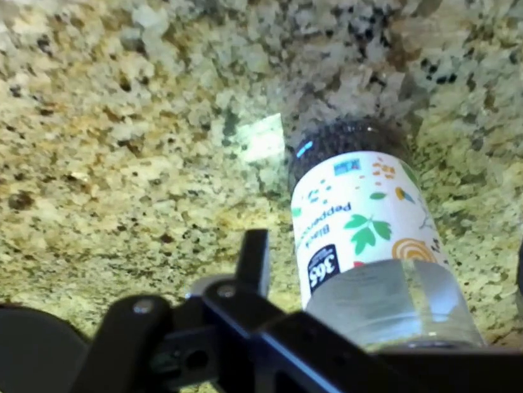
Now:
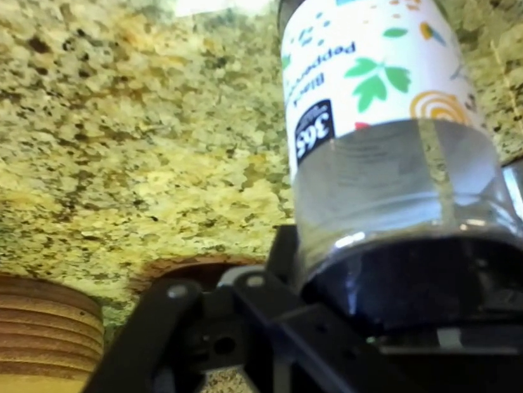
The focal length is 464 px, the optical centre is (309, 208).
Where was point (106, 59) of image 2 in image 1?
[212, 240]
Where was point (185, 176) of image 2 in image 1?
hidden
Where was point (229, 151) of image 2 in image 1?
hidden
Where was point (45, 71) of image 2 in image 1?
[171, 254]
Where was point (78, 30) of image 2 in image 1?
[194, 226]
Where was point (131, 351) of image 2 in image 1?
on the gripper
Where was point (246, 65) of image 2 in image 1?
hidden
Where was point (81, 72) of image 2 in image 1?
[195, 251]
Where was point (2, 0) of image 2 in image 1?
[146, 217]
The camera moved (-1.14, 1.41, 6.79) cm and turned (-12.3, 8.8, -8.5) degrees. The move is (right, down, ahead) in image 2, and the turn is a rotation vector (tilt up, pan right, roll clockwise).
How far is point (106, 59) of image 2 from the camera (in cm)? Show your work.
Same point in image 1: (212, 240)
Lens distortion: small
Corrected for the turn = (212, 240) rotated by (12.3, -8.8, 8.5) degrees = (137, 118)
Parallax in y = 118 - 59 = 59 px
Pixels from centre = 118 - 208 = -90 px
Depth = (focal length · move down - pixels from centre · move ahead) / parallax = (464 · 1.41 - (-90) · 6.79) / 59 = (654.24 - (-611.1)) / 59 = 1265.34 / 59 = 21.4 cm
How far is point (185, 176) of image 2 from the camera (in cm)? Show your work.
Same point in image 1: hidden, so can't triangulate
Depth by eye ≈ 30.2 cm
